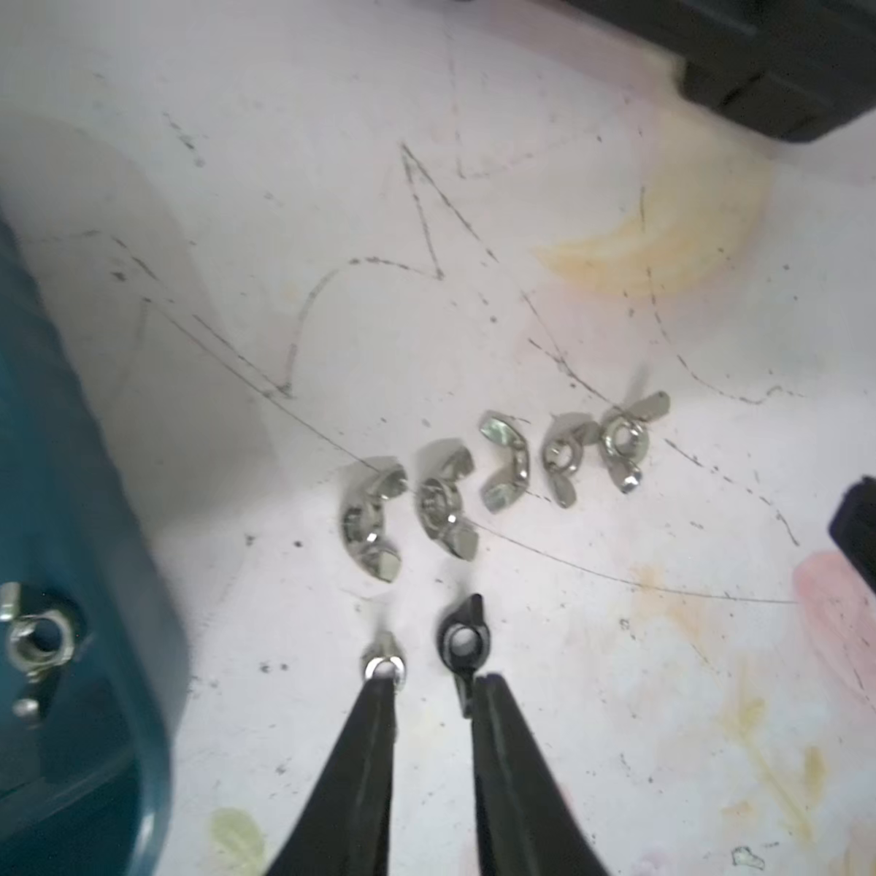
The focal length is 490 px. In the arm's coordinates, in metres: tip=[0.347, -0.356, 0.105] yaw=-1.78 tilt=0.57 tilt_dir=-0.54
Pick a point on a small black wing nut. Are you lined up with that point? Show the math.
Small black wing nut: at (466, 644)
Spot straight below the gripper: (385, 590)
Gap right in the picture ≈ 0.031 m
Gap up in the picture ≈ -0.021 m
Picture right, in the arm's axes = (cos(yaw), sin(yaw)) = (cos(-1.78), sin(-1.78)) = (-0.208, -0.978)
Picture up, in the arm's axes = (-sin(yaw), cos(yaw)) = (0.978, -0.208)
Move = gap right * picture right + gap up * picture up = 0.031 * (-0.208, -0.978) + (-0.021) * (0.978, -0.208) = (-0.027, -0.026) m
Target = tip + move = (0.347, -0.356) + (-0.027, -0.026) = (0.320, -0.382) m
Length of the move = sqrt((-0.027)^2 + (-0.026)^2) = 0.037 m
Lined up (within 0.02 m)? 0.037 >= 0.02, so no
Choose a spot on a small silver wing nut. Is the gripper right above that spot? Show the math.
Small silver wing nut: at (384, 660)
Spot straight below the gripper: (385, 590)
Gap right in the picture ≈ 0.000 m
Gap up in the picture ≈ -0.025 m
Picture right, in the arm's axes = (cos(yaw), sin(yaw)) = (cos(-1.78), sin(-1.78)) = (-0.208, -0.978)
Picture up, in the arm's axes = (-sin(yaw), cos(yaw)) = (0.978, -0.208)
Move = gap right * picture right + gap up * picture up = 0.000 * (-0.208, -0.978) + (-0.025) * (0.978, -0.208) = (-0.024, 0.005) m
Target = tip + move = (0.347, -0.356) + (-0.024, 0.005) = (0.323, -0.351) m
Length of the move = sqrt((-0.024)^2 + 0.005^2) = 0.025 m
Lined up (within 0.02 m)? 0.025 >= 0.02, so no
